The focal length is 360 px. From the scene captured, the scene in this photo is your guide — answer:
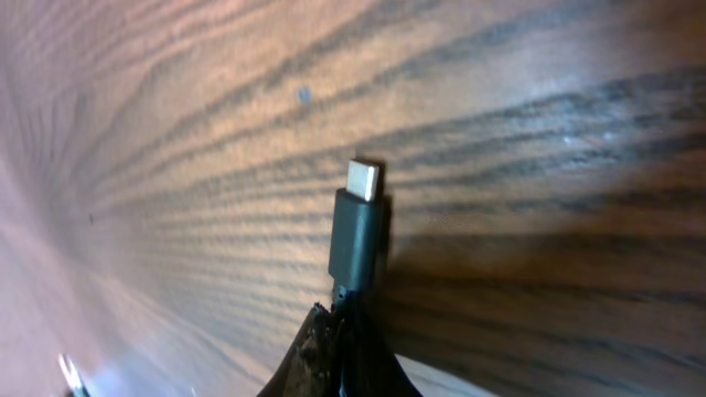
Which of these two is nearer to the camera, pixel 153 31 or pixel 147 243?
pixel 153 31

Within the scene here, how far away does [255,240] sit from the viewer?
116 mm

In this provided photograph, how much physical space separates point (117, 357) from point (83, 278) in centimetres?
9.4

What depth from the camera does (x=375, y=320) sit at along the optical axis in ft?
0.31

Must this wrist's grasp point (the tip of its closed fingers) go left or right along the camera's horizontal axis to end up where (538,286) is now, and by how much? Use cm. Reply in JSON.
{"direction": "right", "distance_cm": 3.4}

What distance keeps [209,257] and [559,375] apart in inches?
4.79

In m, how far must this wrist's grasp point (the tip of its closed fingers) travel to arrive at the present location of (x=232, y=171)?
0.06

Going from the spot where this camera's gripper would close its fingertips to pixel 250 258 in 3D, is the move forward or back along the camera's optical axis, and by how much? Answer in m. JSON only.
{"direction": "forward", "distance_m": 0.027}

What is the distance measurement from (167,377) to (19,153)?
0.717ft

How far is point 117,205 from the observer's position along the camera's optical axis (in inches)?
7.35

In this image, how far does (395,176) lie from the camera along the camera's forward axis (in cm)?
7.5

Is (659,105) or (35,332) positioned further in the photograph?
(35,332)

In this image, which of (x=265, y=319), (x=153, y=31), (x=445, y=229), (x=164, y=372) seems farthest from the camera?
(x=164, y=372)

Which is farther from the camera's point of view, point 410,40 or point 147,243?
point 147,243

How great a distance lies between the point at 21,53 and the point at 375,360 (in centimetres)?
25.1

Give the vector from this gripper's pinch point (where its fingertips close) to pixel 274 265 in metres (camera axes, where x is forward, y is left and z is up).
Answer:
(0.020, 0.024, 0.013)

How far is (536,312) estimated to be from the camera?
6.6 cm

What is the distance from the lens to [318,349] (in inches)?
2.70

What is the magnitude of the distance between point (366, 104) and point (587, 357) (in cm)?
6.2

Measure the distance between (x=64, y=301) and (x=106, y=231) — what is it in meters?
0.31

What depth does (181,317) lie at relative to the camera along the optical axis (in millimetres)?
187

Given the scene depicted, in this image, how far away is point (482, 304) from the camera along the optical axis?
7.3 cm

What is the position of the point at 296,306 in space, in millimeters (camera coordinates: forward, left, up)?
(116, 17, -35)

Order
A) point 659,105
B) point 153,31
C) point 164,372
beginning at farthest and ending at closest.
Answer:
point 164,372 → point 153,31 → point 659,105

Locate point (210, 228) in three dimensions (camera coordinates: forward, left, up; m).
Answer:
(0.133, 0.052, -0.012)

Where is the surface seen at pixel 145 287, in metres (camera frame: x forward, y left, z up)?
(0.209, 0.120, -0.053)

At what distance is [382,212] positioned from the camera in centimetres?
8.0
